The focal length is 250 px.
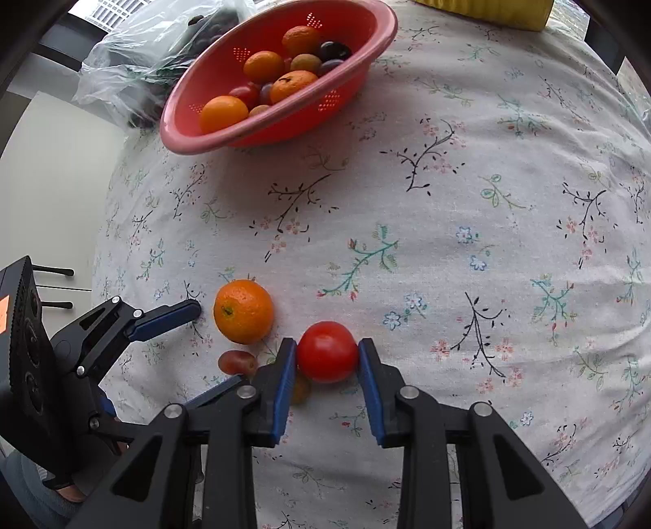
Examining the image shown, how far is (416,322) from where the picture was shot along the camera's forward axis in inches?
4.79

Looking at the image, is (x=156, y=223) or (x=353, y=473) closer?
(x=353, y=473)

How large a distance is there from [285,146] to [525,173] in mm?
165

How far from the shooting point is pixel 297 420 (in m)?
0.140

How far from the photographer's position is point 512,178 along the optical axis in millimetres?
108

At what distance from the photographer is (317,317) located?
141mm

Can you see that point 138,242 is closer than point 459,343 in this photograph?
No

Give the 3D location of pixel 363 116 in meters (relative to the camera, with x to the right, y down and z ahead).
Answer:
(0.025, -0.114, 0.143)

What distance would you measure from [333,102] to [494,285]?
0.139 metres

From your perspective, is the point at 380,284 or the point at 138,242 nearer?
the point at 380,284

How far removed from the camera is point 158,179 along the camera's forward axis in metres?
0.218

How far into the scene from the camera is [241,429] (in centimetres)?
6.4

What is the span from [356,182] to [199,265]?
0.433ft

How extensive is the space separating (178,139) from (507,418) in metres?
0.263

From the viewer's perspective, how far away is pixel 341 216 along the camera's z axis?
142 mm

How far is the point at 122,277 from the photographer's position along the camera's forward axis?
0.743 ft

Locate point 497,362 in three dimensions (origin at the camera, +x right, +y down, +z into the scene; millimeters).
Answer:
(89, 42, 103)

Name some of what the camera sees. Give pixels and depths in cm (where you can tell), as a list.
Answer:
- red plastic colander [378,36]
- red tomato [327,352]: 10.9 cm
- desk [467,212]: 11.6 cm
